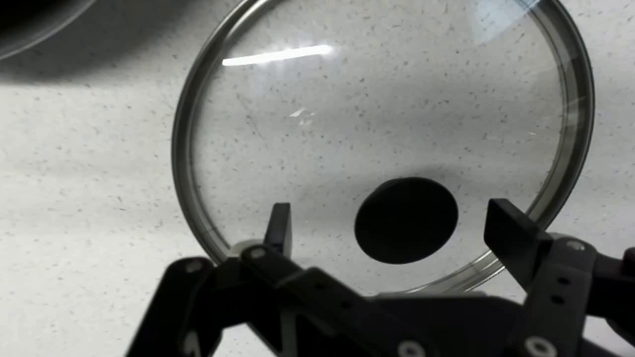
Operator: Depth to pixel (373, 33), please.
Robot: 21.2 cm
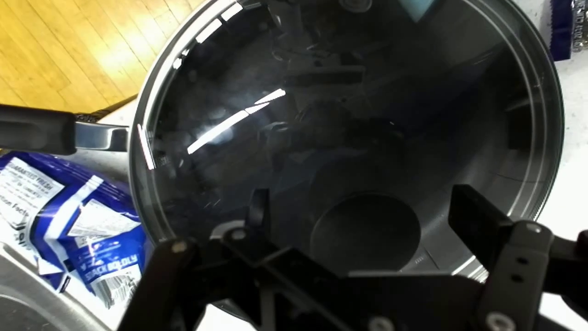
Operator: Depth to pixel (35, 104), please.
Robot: 111.3 cm
